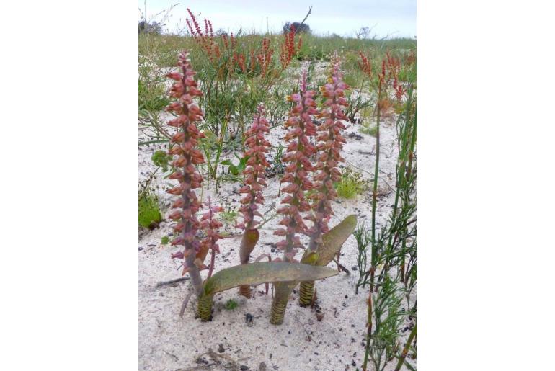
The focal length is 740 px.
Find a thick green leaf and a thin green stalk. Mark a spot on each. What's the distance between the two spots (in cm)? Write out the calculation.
Thick green leaf: at (264, 274), depth ≈ 73.3 cm
Thin green stalk: at (375, 197), depth ≈ 77.5 cm
Gap across the image ≈ 13.9 cm
Depth gap = 77.5 - 73.3 = 4.2 cm
Distance = sqrt(gap across the image^2 + depth gap^2) = sqrt(13.9^2 + 4.2^2) = 14.5 cm
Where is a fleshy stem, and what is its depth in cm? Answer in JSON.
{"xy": [295, 186], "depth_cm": 76.1}
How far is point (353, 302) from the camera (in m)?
0.852
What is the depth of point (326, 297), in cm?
86.0
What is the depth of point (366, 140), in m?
0.955
